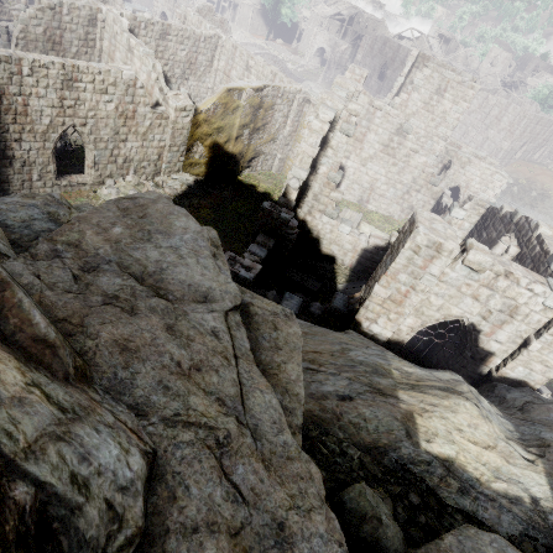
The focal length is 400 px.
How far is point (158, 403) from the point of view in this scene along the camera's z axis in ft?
10.2

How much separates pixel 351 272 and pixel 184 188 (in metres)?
11.6

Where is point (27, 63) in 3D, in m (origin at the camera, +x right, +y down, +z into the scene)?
(-10.29, -8.79, 16.75)

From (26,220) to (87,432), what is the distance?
556 centimetres

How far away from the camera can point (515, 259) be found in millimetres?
14988

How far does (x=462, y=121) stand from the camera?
56.3m

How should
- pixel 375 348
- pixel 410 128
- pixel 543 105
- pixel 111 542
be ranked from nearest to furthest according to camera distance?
pixel 111 542 → pixel 375 348 → pixel 410 128 → pixel 543 105

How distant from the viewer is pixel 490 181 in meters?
32.0

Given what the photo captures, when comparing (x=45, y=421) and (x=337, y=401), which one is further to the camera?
(x=337, y=401)

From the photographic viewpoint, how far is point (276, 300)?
535 inches

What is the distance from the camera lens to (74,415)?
2434 mm

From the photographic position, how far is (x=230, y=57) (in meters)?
32.1

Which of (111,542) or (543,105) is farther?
(543,105)

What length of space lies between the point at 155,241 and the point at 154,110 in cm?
1941

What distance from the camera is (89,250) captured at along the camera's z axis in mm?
4429

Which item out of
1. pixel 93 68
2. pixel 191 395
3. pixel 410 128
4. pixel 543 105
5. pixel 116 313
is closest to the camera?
pixel 191 395

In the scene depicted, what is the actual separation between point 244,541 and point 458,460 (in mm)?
4457

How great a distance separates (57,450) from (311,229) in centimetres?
2120

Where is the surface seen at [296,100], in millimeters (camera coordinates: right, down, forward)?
(1378, -12192, 27923)

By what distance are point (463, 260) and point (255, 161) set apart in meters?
21.3

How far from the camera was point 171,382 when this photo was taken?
3.29 m

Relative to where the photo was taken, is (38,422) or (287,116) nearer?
(38,422)

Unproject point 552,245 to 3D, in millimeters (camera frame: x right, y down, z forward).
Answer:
(9467, -1049, 13551)
